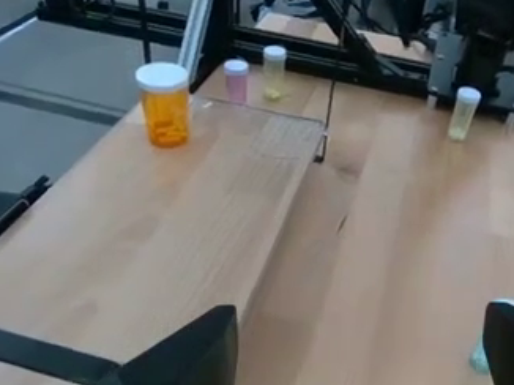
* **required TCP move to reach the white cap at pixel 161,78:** left 155mm, then up 33mm, then forward 371mm
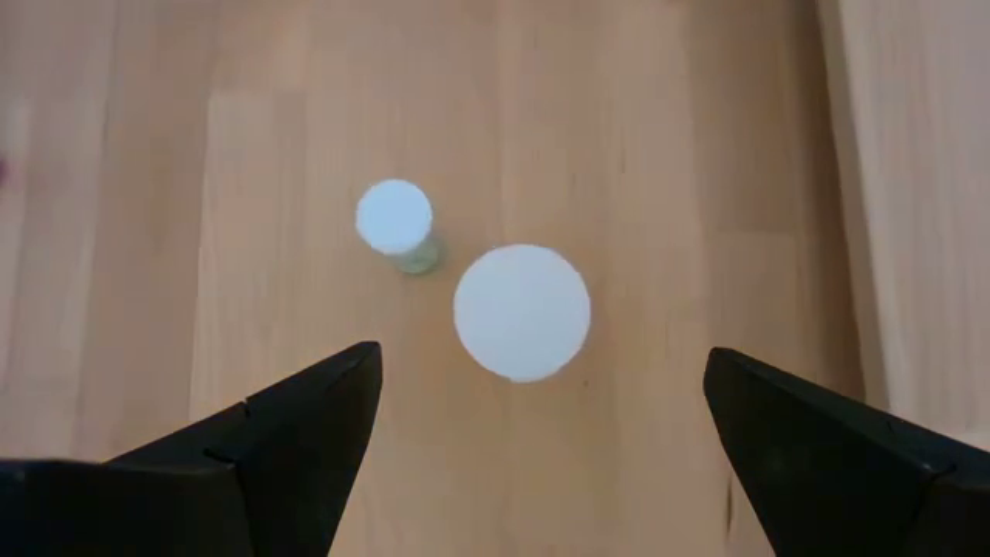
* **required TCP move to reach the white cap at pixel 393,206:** left 47mm, then up 21mm, then forward 77mm
